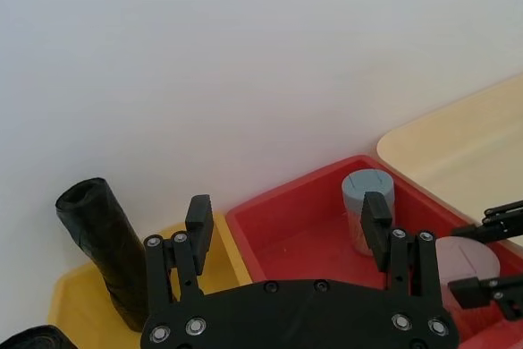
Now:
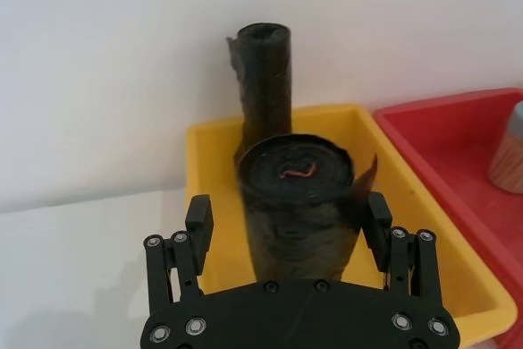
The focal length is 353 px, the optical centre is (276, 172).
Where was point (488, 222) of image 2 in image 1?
hidden
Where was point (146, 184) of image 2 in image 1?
hidden
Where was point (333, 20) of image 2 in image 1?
[152, 155]
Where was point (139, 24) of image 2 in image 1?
out of view
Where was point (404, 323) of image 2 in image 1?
on the gripper
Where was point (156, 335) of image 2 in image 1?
on the gripper
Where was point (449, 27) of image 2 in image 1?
[265, 128]
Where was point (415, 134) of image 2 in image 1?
[277, 223]
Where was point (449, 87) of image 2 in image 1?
[294, 172]
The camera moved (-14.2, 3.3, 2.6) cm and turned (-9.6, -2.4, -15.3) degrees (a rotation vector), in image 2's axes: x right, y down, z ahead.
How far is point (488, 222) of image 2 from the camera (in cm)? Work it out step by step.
Same point in image 1: hidden, so can't triangulate
Depth by eye: about 33.6 cm
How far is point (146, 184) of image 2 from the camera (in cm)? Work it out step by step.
Same point in image 1: hidden, so can't triangulate
Depth by eye: about 40.0 cm
